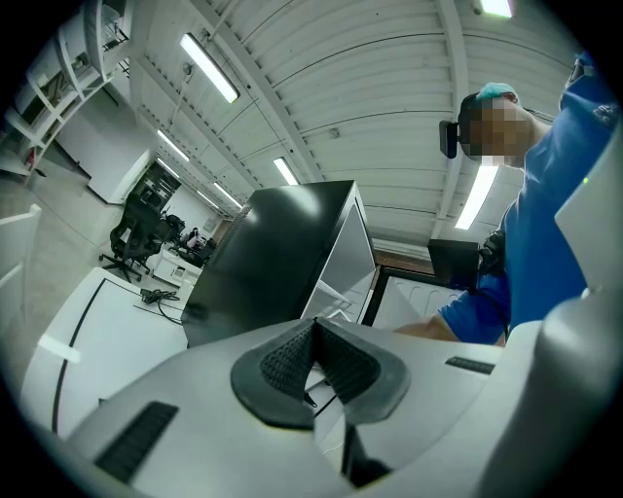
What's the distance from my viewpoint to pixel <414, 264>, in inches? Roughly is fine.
Roughly 104 inches from the viewpoint.
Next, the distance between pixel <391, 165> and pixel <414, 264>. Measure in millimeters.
The distance is about 1995 millimeters.
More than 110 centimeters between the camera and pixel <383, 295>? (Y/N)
N
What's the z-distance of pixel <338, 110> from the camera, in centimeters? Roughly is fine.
Looks like 134 centimeters.
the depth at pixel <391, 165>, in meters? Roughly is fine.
Estimated at 1.70 meters.
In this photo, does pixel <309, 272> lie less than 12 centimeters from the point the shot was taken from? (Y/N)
N
